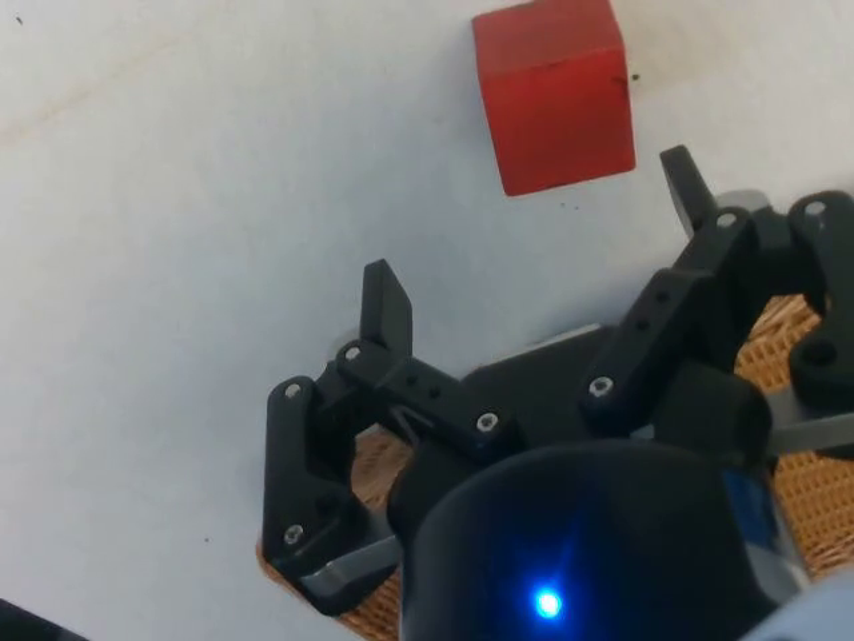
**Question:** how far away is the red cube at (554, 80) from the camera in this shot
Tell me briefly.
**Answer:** Somewhere near 25.7 centimeters.

